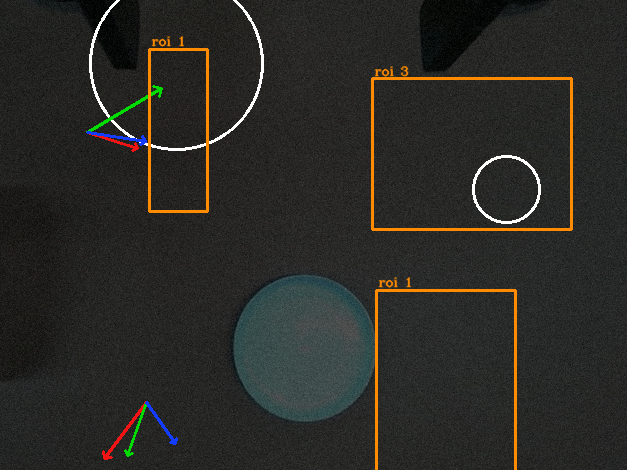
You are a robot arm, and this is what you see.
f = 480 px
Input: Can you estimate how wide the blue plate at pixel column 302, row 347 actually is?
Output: Edge to edge, the blue plate at pixel column 302, row 347 spans 0.186 m.
